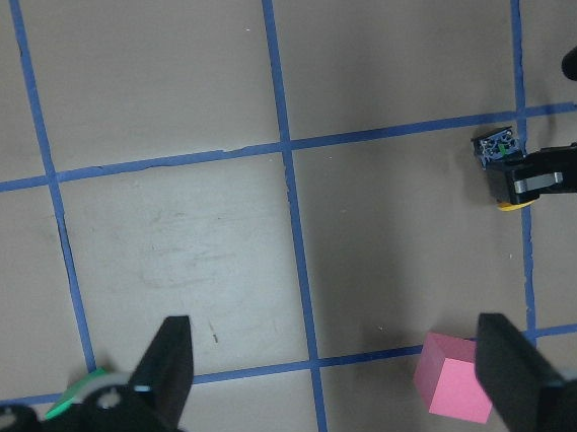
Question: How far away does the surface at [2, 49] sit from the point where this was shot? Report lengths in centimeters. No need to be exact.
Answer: That's 46 cm.

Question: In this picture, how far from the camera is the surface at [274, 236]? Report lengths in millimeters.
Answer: Roughly 490 mm.

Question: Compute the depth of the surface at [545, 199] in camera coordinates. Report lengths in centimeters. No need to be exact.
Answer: Maybe 48 cm.

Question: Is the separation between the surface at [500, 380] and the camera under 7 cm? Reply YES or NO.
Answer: NO.

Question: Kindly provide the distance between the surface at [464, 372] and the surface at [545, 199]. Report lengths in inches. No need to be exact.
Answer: It's about 8 in.

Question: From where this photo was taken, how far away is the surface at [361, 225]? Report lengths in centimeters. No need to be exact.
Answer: The camera is 49 cm from the surface at [361, 225].

